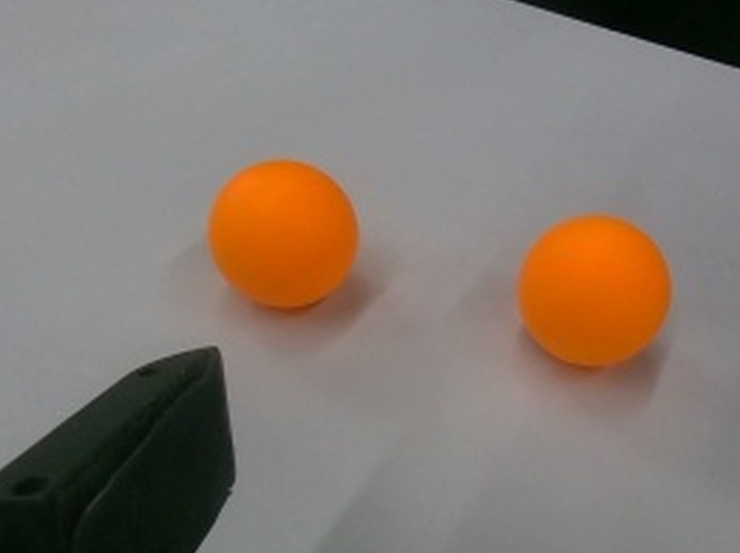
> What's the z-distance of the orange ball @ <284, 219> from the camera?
The orange ball @ <284, 219> has a depth from the camera of 0.15 meters.
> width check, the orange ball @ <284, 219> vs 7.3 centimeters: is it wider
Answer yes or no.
no
